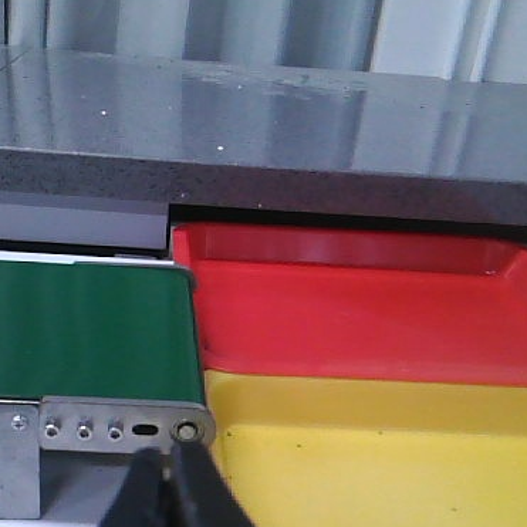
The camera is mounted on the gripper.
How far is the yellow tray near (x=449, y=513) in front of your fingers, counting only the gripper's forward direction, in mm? 208 millimeters
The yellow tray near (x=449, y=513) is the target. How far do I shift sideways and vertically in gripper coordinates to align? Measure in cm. 14.2 centimeters to the right / 15.7 centimeters down
